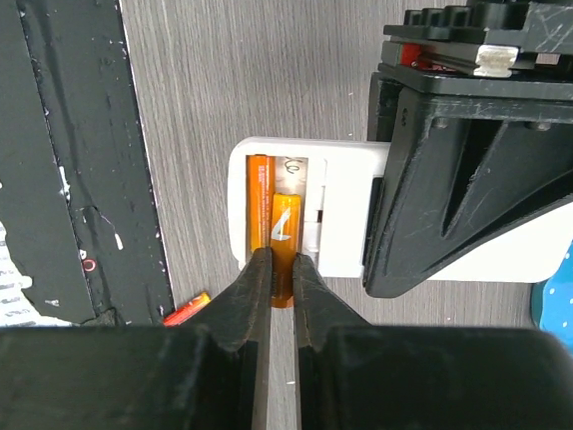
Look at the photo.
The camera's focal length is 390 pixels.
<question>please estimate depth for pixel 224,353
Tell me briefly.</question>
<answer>Approximately 4.4 cm.</answer>
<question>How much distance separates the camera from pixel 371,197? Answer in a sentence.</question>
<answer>The camera is 13.9 cm from pixel 371,197.</answer>
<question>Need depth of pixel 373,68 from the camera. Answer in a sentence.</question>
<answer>It's roughly 33.5 cm from the lens.</answer>
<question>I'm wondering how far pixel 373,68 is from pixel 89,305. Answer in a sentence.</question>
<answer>That's roughly 30.5 cm.</answer>
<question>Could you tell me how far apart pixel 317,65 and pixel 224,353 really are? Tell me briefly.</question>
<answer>~30.9 cm</answer>
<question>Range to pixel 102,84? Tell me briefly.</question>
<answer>Around 27.3 cm.</answer>
